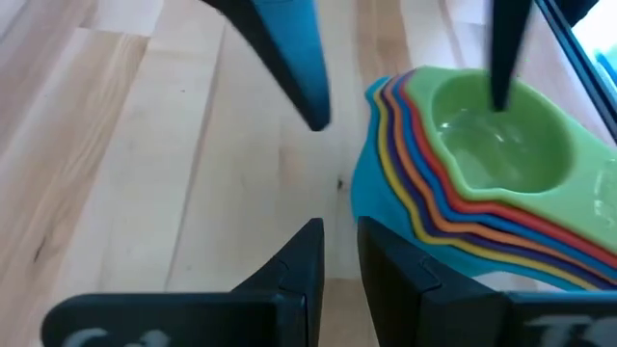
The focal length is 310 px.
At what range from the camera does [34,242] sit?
0.131 metres

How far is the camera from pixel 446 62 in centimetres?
23.7

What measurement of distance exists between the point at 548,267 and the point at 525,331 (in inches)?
3.24

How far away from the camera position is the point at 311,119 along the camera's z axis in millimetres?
134

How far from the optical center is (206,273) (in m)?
0.137

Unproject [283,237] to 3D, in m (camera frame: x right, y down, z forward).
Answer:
(-0.013, 0.029, 0.150)

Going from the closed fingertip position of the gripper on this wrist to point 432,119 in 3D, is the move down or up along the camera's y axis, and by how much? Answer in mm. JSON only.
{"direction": "up", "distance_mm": 39}

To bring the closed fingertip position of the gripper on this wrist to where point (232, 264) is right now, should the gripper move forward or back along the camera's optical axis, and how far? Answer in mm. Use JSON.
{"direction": "forward", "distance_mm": 31}

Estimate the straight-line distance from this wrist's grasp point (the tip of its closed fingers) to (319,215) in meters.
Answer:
0.050

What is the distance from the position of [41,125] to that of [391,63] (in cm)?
21.6

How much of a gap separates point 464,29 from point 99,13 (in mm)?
279

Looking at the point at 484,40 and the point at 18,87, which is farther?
the point at 484,40

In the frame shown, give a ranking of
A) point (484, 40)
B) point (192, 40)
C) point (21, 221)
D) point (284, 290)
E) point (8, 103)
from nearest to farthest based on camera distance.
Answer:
point (284, 290) → point (21, 221) → point (8, 103) → point (192, 40) → point (484, 40)

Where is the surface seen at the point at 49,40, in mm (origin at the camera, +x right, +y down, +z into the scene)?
(-159, -82, 187)

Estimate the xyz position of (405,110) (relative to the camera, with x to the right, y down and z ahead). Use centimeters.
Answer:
(3.4, -2.4, 11.2)

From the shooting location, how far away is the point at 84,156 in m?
0.154

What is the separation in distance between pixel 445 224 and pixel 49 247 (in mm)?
158

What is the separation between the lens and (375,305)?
3.36 inches

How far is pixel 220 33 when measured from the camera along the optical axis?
0.705ft

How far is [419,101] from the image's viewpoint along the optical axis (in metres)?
0.110

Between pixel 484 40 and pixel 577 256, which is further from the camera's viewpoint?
pixel 484 40

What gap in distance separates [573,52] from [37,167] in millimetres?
385

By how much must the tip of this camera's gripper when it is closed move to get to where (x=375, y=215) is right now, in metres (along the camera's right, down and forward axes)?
(0.016, -0.004, 0.016)

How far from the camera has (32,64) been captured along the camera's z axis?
17.7 cm

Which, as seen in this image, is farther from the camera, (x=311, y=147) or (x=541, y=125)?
(x=311, y=147)

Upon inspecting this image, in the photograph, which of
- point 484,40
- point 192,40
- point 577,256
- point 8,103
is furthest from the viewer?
point 484,40

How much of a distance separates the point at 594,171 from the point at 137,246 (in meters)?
0.176
